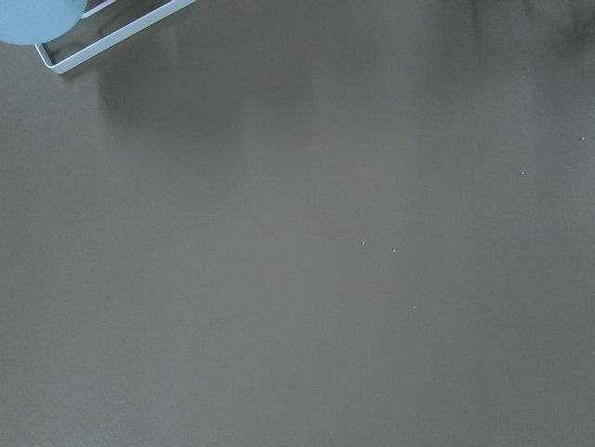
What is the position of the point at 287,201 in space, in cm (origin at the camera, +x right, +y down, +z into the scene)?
(-0.9, -2.1, 36.7)

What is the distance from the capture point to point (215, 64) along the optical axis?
14.41 inches

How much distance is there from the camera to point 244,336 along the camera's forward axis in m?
0.37

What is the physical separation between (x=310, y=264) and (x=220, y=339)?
99mm

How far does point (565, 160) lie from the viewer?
37.3 cm

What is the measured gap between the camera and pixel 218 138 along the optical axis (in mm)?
366

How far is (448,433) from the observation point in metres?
0.37

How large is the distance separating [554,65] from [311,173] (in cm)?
23.1

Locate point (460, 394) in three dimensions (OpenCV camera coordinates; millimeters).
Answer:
(139, 144, 370)

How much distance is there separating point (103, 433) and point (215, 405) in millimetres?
96

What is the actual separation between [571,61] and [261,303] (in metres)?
0.34

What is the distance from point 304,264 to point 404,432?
16.7 centimetres

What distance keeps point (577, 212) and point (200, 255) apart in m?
0.33

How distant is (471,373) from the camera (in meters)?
0.37

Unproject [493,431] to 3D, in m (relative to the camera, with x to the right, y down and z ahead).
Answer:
(0.168, 0.177, 0.371)

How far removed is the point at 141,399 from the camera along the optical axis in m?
0.36

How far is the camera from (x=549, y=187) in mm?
373

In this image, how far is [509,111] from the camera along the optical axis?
1.221 feet
